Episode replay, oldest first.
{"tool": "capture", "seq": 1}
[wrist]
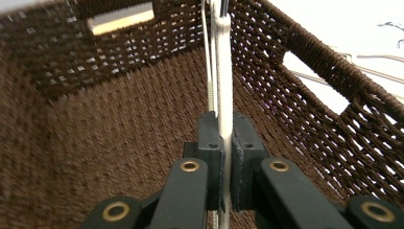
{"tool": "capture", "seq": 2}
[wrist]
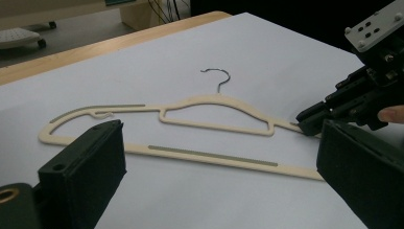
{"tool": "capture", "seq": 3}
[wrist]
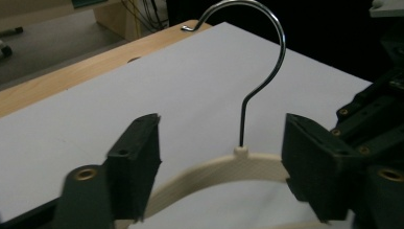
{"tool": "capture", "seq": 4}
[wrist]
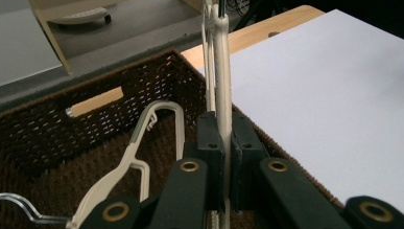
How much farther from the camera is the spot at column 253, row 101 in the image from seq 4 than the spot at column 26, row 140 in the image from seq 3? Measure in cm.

16.7 centimeters

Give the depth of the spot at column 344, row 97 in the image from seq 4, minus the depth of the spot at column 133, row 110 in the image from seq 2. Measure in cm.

15.2 centimeters

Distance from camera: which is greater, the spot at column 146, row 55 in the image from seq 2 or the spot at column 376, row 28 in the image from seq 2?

the spot at column 146, row 55 in the image from seq 2

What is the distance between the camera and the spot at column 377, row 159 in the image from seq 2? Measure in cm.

6.8 centimeters

